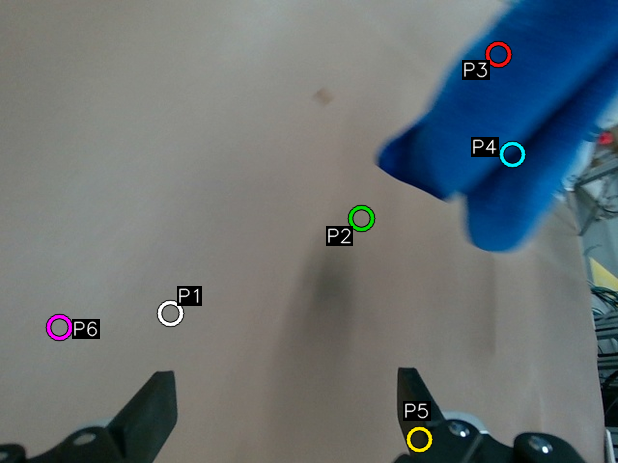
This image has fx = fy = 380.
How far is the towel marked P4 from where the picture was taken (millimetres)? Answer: Approx. 272 millimeters.
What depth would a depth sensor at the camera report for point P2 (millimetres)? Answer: Approx. 525 millimeters.
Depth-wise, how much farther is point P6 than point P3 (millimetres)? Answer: Approx. 62 millimeters.
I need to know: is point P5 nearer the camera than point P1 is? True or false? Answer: True.
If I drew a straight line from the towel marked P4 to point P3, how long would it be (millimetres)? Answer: Approx. 74 millimeters.
